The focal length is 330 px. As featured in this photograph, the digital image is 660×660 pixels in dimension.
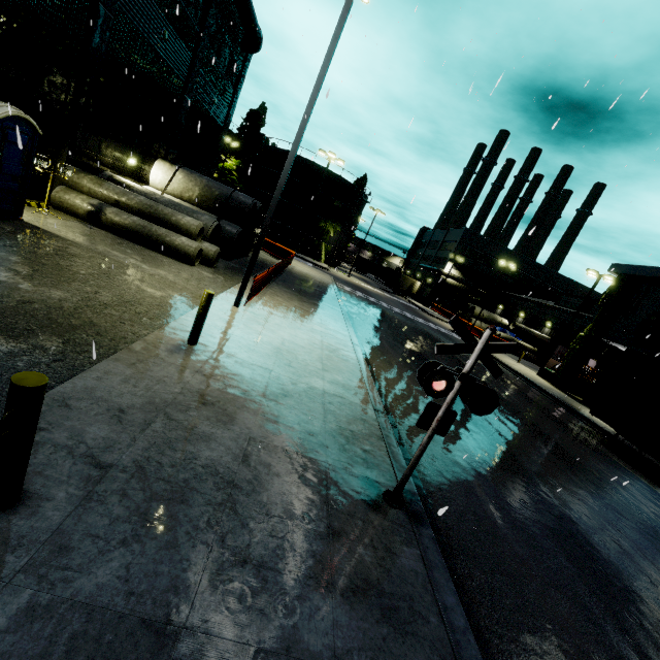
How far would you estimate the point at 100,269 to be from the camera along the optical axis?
9055mm

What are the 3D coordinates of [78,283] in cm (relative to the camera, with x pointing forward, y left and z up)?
(768, 584, 109)

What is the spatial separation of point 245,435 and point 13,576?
2.72 meters

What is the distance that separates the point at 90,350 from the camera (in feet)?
17.9

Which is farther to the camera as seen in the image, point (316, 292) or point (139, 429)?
point (316, 292)

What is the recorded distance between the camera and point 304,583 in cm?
318

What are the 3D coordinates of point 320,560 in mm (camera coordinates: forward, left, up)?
(3477, 103, -2428)

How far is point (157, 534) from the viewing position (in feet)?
9.93

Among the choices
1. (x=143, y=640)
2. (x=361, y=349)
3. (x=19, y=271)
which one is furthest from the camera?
(x=361, y=349)

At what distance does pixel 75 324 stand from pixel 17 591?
191 inches

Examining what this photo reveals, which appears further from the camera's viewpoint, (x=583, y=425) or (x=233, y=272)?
(x=583, y=425)

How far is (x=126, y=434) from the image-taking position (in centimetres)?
395

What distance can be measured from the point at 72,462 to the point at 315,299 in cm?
1506

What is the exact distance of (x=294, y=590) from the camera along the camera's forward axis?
3.08 metres

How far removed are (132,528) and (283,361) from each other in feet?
17.1

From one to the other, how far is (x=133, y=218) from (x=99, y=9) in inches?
286

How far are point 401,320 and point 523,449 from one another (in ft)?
59.6

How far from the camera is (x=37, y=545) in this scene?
257 centimetres

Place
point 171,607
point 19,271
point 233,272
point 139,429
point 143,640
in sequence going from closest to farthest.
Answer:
point 143,640 → point 171,607 → point 139,429 → point 19,271 → point 233,272

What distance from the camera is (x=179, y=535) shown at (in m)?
3.10

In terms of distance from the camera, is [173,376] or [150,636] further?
[173,376]

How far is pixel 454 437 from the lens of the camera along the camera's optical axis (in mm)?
8844

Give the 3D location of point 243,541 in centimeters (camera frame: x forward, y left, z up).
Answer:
(331, 86, -213)
